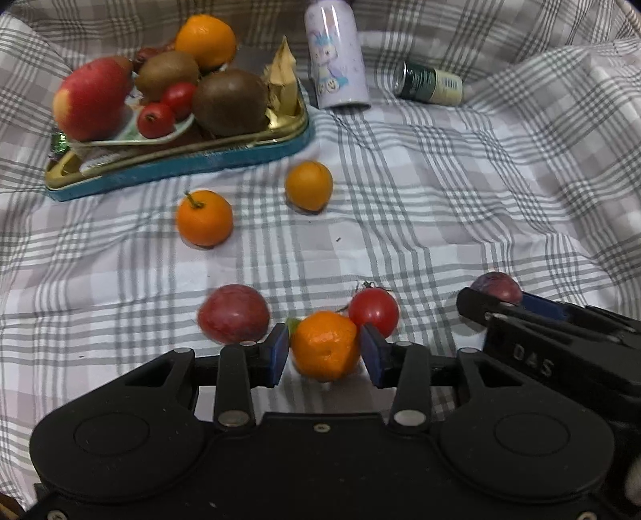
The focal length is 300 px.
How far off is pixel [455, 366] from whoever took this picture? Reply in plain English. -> Looking through the camera, pixel [455, 366] is about 90 millimeters away.
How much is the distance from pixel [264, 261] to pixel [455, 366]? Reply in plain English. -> As the crow flies, pixel [264, 261] to pixel [455, 366] is 160 millimeters.
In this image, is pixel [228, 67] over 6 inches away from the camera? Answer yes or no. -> Yes.
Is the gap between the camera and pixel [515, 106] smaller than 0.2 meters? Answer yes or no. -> No.
